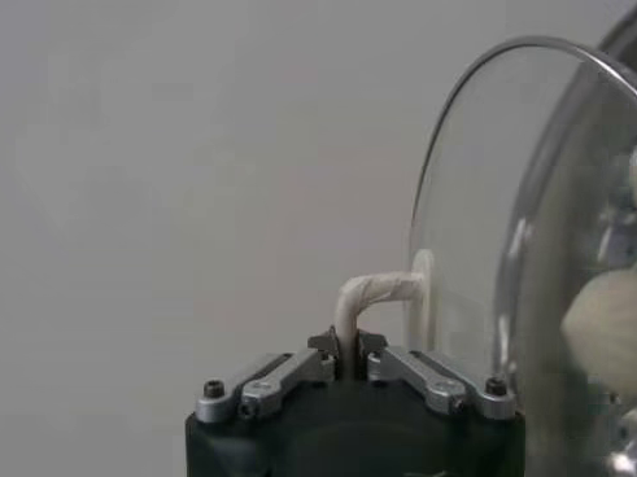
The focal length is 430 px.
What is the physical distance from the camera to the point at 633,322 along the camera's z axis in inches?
9.53

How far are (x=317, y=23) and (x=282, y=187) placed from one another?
19.9 cm

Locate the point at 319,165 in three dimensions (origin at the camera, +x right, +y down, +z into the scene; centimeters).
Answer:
(0.2, -8.4, 48.9)

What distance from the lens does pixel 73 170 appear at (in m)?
0.50

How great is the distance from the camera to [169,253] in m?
0.48

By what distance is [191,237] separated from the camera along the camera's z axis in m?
0.48

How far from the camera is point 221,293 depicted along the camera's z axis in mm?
475

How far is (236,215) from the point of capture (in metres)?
0.48

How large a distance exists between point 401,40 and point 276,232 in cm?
26.8

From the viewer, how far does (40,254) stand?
49.0cm

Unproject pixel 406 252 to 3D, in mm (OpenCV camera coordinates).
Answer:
(100, 15, 484)

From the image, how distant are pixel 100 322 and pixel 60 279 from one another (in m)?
0.07

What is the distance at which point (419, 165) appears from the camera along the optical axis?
490 mm

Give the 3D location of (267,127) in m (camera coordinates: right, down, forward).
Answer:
(-0.058, -0.127, 0.492)

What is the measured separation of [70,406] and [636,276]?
0.54 meters

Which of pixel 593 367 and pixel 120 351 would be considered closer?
pixel 593 367

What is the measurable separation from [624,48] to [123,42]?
1.646 feet

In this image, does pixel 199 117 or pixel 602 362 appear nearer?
pixel 602 362

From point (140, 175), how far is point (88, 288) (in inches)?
5.52

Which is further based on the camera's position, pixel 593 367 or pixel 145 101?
pixel 145 101

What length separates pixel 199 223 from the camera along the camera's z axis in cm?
48.1
